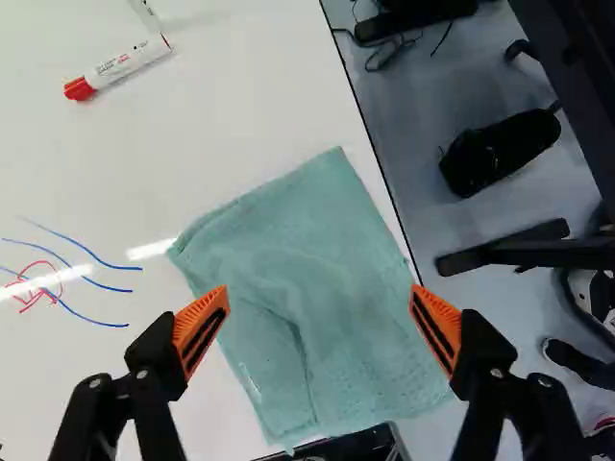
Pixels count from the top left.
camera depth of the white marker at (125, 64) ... 23.3 cm
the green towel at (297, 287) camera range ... 21.0 cm
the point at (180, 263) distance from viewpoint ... 21.8 cm
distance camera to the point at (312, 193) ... 21.8 cm
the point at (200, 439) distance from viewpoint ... 22.5 cm
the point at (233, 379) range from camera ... 22.8 cm
